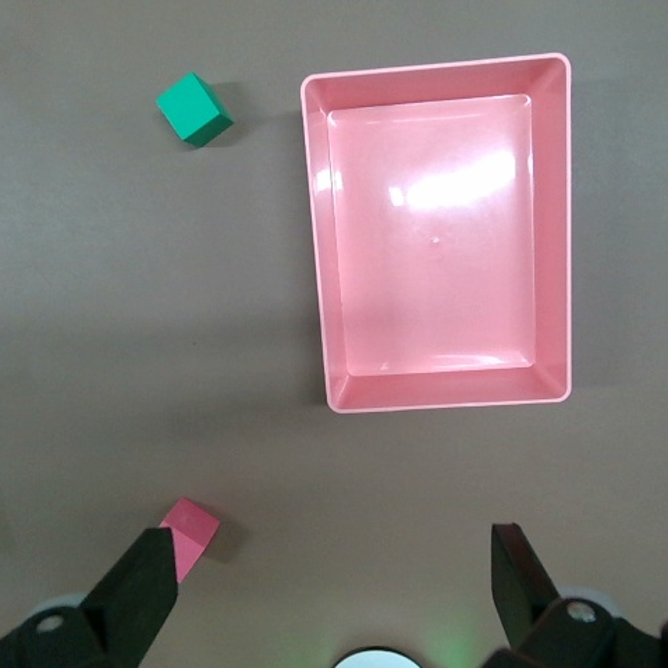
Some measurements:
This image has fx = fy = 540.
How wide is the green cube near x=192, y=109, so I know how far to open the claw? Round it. 5cm.
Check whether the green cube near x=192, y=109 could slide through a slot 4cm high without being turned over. No.
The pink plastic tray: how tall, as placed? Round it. 8cm.
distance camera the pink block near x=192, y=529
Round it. 65cm.
